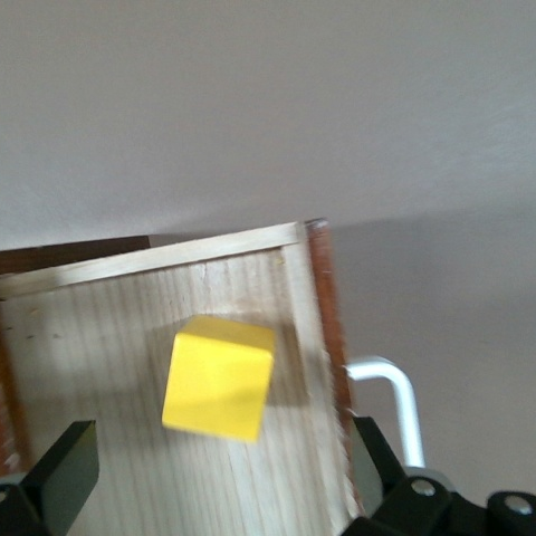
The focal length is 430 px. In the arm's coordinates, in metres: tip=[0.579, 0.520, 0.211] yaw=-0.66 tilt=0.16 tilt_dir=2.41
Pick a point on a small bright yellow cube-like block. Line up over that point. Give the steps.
Small bright yellow cube-like block: pixel (222, 357)
Going straight down, the gripper lands at: (238, 399)
Offset right in the image ≈ -0.006 m
Offset up in the image ≈ 0.019 m
Image right, in the arm's axes = (cos(yaw), sin(yaw)) = (cos(-0.66), sin(-0.66)) = (0.790, -0.613)
Image up, in the arm's axes = (-sin(yaw), cos(yaw)) = (0.613, 0.790)
Move = offset right · image right + offset up · image up = -0.006 · (0.790, -0.613) + 0.019 · (0.613, 0.790) = (0.007, 0.019) m
Goal = tip + move = (0.579, 0.520) + (0.007, 0.019) = (0.586, 0.539) m
Length of the move = √(0.007² + 0.019²) = 0.02025 m
Lined up before the move (within 0.02 m)? 0.02025 ≥ 0.02, so no
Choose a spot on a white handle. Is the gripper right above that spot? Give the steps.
White handle: pixel (376, 367)
Going straight down, the gripper lands at: (238, 399)
Offset right in the image ≈ 0.065 m
Offset up in the image ≈ 0.002 m
Image right, in the arm's axes = (cos(yaw), sin(yaw)) = (cos(-0.66), sin(-0.66)) = (0.790, -0.613)
Image up, in the arm's axes = (-sin(yaw), cos(yaw)) = (0.613, 0.790)
Move = offset right · image right + offset up · image up = 0.065 · (0.790, -0.613) + 0.002 · (0.613, 0.790) = (0.053, -0.038) m
Goal = tip + move = (0.579, 0.520) + (0.053, -0.038) = (0.632, 0.482) m
Length of the move = √(0.053² + (-0.038)²) = 0.065 m
Lined up (within 0.02 m)? 0.065 ≥ 0.02, so no
